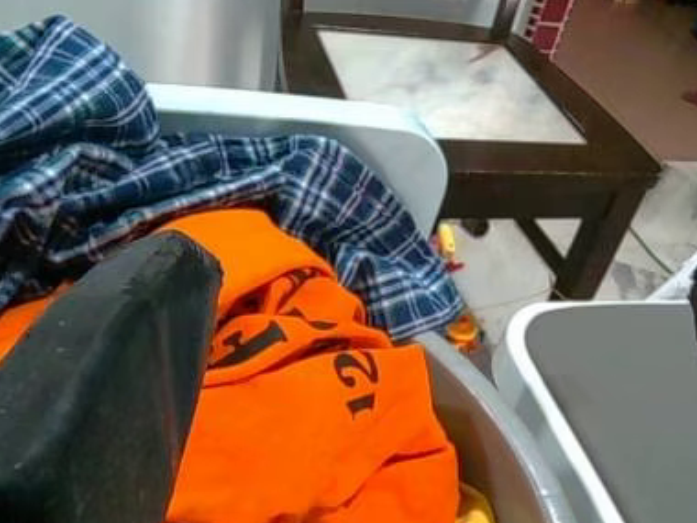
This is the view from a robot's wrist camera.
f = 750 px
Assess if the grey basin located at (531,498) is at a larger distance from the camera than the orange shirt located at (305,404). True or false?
true

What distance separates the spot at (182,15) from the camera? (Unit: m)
1.063

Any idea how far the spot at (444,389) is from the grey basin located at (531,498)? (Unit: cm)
6.0

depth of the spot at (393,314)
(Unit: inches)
13.5

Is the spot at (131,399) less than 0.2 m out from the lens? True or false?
true

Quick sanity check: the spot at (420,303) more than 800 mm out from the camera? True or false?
false

